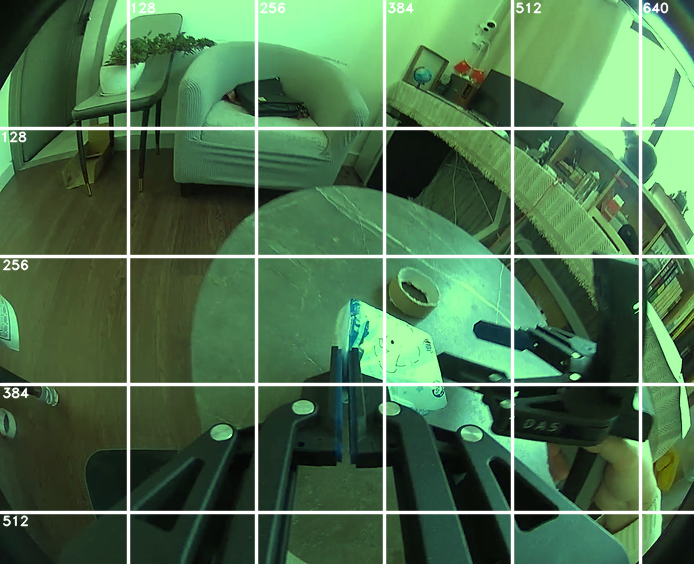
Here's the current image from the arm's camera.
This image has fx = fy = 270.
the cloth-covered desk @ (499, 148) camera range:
81.7 cm
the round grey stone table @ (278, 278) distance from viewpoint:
21.2 cm
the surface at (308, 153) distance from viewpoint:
91.4 cm
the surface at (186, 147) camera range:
72.5 cm
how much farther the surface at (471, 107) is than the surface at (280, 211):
102.3 cm
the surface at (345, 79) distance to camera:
90.4 cm
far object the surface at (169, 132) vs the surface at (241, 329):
the surface at (169, 132)
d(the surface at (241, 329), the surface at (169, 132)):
156.1 cm
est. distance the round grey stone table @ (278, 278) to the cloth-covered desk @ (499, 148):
104.7 cm
